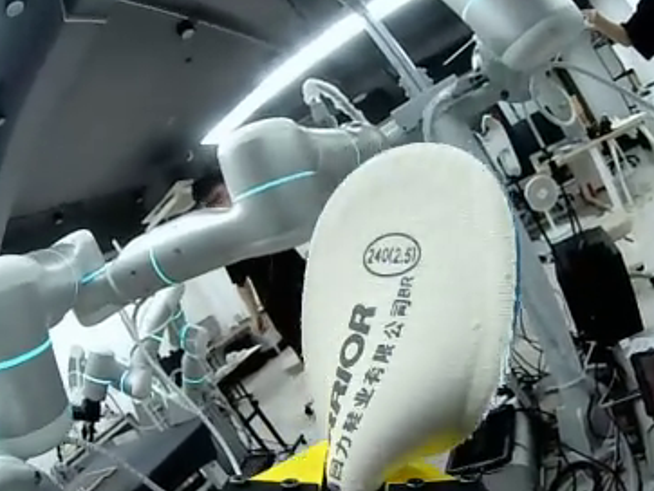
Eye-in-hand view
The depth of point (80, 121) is 2.81 metres.
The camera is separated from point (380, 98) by 4.53 metres.
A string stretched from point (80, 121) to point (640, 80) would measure 6.24 metres.
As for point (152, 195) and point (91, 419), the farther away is point (152, 195).
